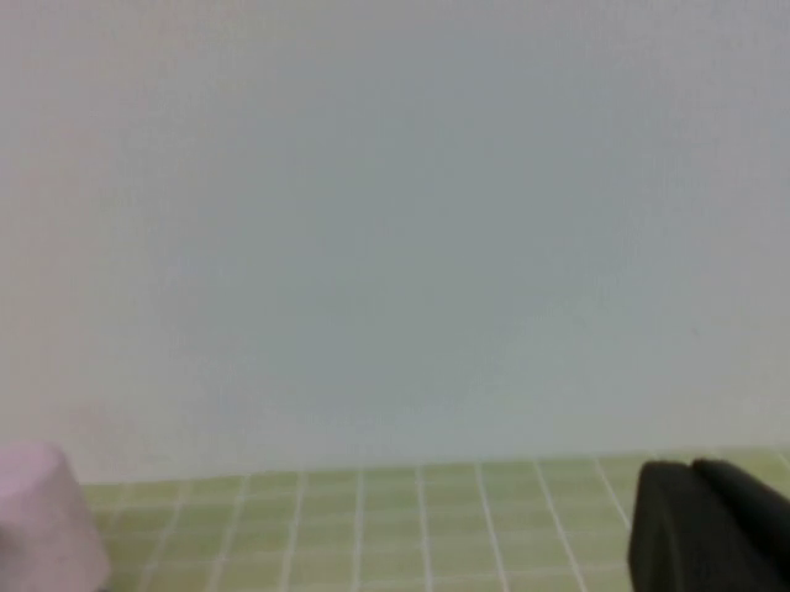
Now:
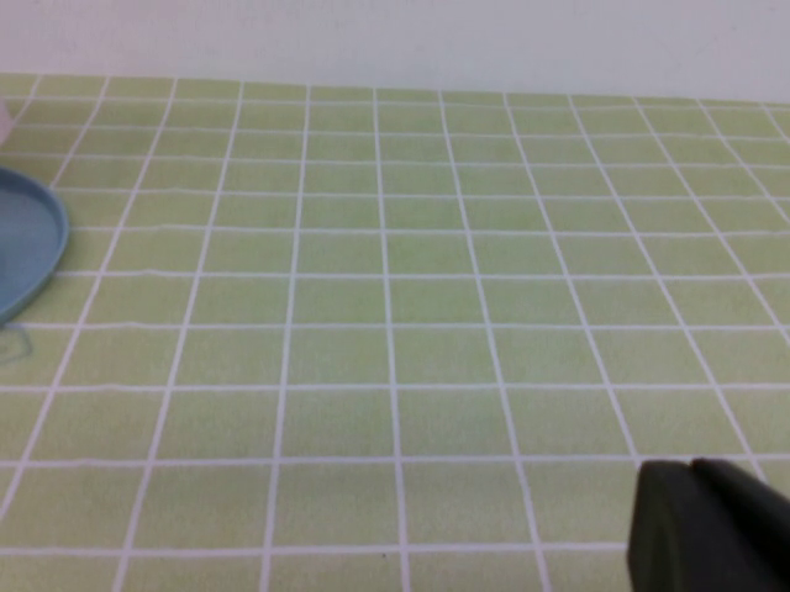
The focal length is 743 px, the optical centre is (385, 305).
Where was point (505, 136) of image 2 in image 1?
[549, 514]
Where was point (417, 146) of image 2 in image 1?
[469, 531]
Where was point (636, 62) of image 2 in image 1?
[658, 433]
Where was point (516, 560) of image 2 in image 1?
out of view
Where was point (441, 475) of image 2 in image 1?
out of view
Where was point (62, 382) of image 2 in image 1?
out of view
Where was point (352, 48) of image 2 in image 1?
[403, 440]
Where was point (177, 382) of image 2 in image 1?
out of view
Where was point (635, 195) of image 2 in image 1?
hidden
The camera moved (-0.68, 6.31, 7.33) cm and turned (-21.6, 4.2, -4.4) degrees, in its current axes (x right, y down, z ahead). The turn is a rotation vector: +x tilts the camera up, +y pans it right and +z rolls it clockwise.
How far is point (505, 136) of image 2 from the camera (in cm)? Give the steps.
Same point in image 1: (549, 514)
Lens distortion: small
Without the rotation = (549, 514) rotated by (21.6, -4.2, 4.4) degrees = (482, 237)
Disparity in y = 237 - 136 = 101 px
Pixels from centre = 237 - 305 = -68 px
Depth = (focal length · move down - pixels from centre · move ahead) / disparity = (743 · 6.31 - (-68) · 7.33) / 101 = (4688.33 - (-498.44)) / 101 = 5186.77 / 101 = 51.4 cm
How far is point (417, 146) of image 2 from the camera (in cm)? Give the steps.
Same point in image 1: (469, 531)
Lens distortion: small
Without the rotation = (469, 531) rotated by (21.6, -4.2, 4.4) degrees = (405, 247)
Disparity in y = 247 - 146 = 101 px
Pixels from centre = 247 - 305 = -58 px
Depth = (focal length · move down - pixels from centre · move ahead) / disparity = (743 · 6.31 - (-58) · 7.33) / 101 = (4688.33 - (-425.14)) / 101 = 5113.47 / 101 = 50.6 cm
